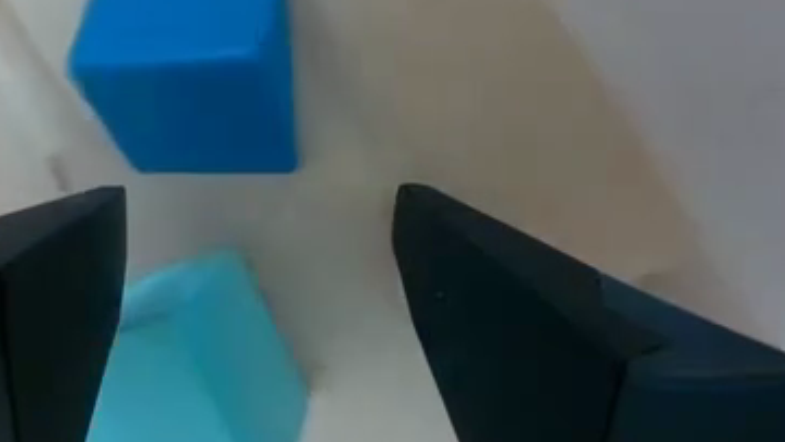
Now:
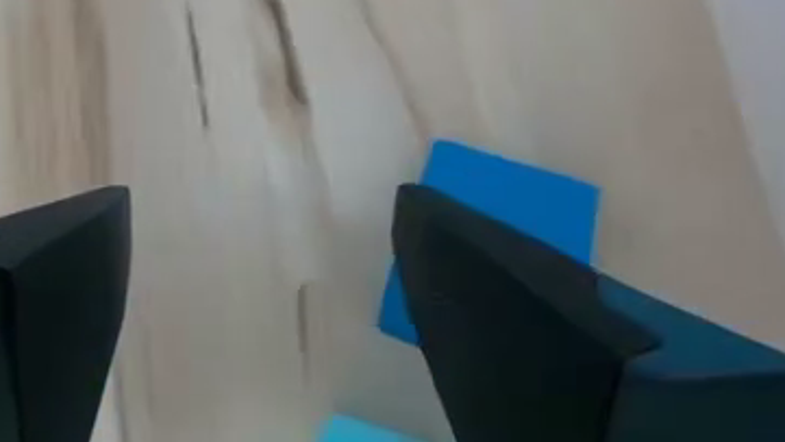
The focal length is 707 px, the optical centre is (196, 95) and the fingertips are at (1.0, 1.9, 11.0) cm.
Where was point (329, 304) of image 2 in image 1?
[82, 164]
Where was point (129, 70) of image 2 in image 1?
out of view
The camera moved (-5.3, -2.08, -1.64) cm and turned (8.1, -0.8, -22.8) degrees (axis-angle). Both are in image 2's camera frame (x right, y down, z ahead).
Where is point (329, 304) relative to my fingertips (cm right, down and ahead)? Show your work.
Match in image 1: (82, 164)
Lens distortion: small
Corrected for the turn = (82, 164) rotated by (-8.1, 0.8, 22.8) degrees = (52, 215)
Disparity in x = 52 - 329 = -277 px
Pixels from centre = 52 - 196 = -144 px
Depth = (focal length * move right - pixels from centre * move ahead) / disparity = (707 * (-5.3) - (-144) * (-1.64)) / (-277) = (-3747.1 - 236.16) / (-277) = -3983.26 / (-277) = 14.4 cm
Right of the camera = (x - centre x) * depth / focal length = (329 - 196) * 14.4 / 707 = 2.7 cm
Down from the camera = (y - centre y) * depth / focal length = (304 - 95) * 14.4 / 707 = 4.3 cm
From the fingertips = (right, down, depth) - fingertips = (2.7, 4.3, 14.4) - (1.0, 1.9, 11.0) = (1.7, 2.4, 3.4) cm
Would closing now pinch that exact spot? no
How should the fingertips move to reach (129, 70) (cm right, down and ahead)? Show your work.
Match in image 1: out of view, so can't triangulate
Estimated depth ≈ 16.8 cm
Right of the camera = (x - centre x) * depth / focal length = (129 - 196) * 16.8 / 707 = -1.6 cm
Down from the camera = (y - centre y) * depth / focal length = (70 - 95) * 16.8 / 707 = -0.6 cm
From the fingertips = (right, down, depth) - fingertips = (-1.6, -0.6, 16.8) - (1.0, 1.9, 11.0) = (-2.6, -2.5, 5.8) cm
Would closing now pinch that exact spot? no
